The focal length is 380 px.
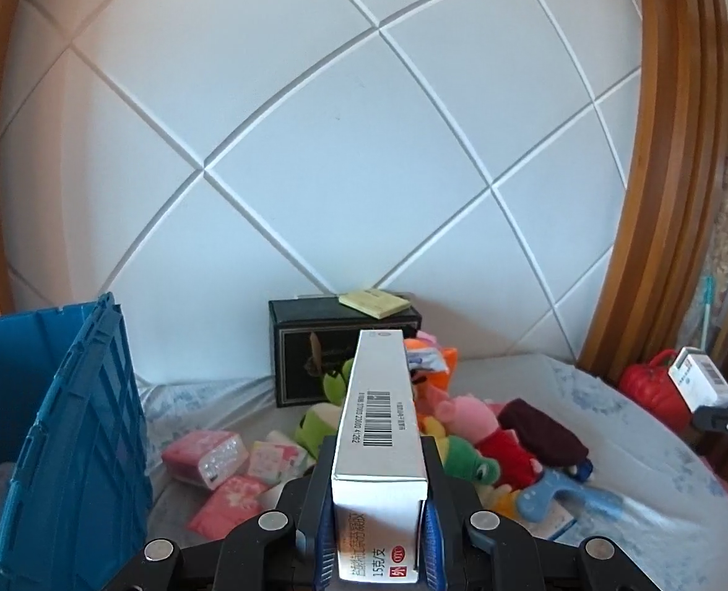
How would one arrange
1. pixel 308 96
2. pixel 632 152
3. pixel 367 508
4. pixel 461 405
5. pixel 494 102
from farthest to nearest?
1. pixel 632 152
2. pixel 494 102
3. pixel 308 96
4. pixel 461 405
5. pixel 367 508

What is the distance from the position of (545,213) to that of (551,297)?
10.08 inches

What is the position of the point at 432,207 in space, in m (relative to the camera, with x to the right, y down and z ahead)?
(0.145, -0.192, 0.802)

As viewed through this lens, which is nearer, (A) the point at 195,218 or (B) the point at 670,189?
(A) the point at 195,218

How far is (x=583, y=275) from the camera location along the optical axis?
1.017 metres

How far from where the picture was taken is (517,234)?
0.893 m

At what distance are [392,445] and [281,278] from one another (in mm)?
693

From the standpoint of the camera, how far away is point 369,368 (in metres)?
0.155

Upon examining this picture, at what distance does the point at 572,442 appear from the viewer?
0.593 metres

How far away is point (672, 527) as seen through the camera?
0.426 m

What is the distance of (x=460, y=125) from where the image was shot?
74.7 centimetres

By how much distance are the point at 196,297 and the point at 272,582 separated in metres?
0.740

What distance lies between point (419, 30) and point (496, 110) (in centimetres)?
24.9

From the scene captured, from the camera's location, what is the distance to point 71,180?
1.803 feet

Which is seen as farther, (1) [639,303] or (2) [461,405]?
(1) [639,303]

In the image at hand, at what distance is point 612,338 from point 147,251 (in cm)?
125.4

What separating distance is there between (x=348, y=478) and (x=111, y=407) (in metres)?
0.347

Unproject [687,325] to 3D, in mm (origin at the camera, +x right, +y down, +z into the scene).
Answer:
(1223, 62, 1066)

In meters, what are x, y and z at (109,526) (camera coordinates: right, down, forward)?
(-0.216, 0.180, 0.220)

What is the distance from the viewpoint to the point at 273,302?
0.743 metres

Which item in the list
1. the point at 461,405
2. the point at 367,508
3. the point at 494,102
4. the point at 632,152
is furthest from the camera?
the point at 632,152

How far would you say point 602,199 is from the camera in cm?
93.5

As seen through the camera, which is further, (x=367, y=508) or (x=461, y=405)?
(x=461, y=405)
